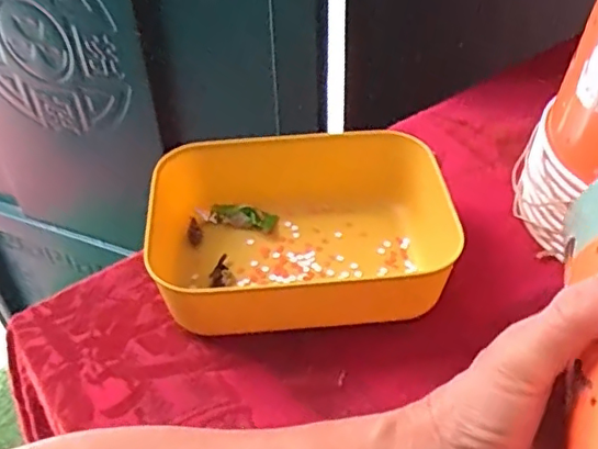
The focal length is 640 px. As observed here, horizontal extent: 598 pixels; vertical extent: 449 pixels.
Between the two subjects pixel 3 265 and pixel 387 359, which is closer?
pixel 387 359

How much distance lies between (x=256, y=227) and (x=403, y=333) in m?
0.140

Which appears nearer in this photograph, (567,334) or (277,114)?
(567,334)

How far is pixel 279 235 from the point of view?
47.4cm

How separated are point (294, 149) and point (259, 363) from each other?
0.541 ft

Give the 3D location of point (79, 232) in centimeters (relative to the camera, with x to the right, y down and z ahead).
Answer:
(-37.0, 1.3, 107.6)

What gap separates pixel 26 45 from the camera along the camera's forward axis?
79.6cm

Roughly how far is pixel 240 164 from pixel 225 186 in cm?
2.1

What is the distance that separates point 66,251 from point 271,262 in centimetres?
81.7

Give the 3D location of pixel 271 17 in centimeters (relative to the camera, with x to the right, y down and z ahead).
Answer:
(-2.6, -19.7, 61.4)

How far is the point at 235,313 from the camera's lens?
1.262 feet

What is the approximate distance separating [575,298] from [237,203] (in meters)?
0.290

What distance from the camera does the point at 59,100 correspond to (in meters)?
0.839

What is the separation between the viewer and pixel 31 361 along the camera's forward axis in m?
0.410

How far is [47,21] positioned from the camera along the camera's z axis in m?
0.754

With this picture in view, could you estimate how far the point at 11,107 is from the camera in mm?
974

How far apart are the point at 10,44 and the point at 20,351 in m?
0.522

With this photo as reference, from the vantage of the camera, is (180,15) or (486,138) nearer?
(486,138)

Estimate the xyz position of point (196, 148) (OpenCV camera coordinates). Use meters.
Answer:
(-0.074, -0.055, 0.463)

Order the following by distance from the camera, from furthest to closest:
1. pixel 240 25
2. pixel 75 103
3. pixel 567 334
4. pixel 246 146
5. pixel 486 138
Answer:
pixel 75 103, pixel 240 25, pixel 486 138, pixel 246 146, pixel 567 334

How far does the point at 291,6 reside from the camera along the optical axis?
0.604 m

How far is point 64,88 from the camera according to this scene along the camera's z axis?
0.821 metres

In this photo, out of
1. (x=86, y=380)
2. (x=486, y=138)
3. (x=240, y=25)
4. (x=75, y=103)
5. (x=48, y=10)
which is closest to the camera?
(x=86, y=380)
